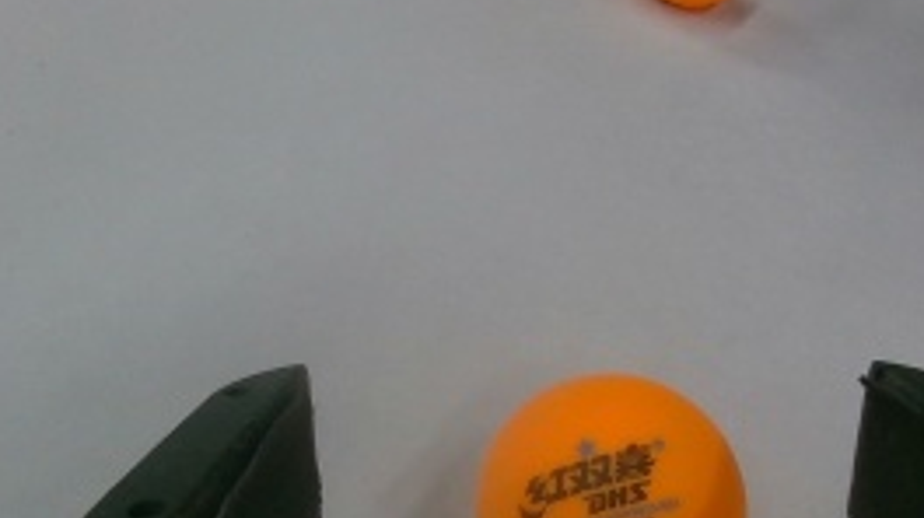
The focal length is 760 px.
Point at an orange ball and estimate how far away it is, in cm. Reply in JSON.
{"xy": [610, 477], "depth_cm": 9.8}
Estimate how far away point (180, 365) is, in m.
0.149
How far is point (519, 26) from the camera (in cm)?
24.5
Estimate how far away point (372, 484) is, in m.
0.138
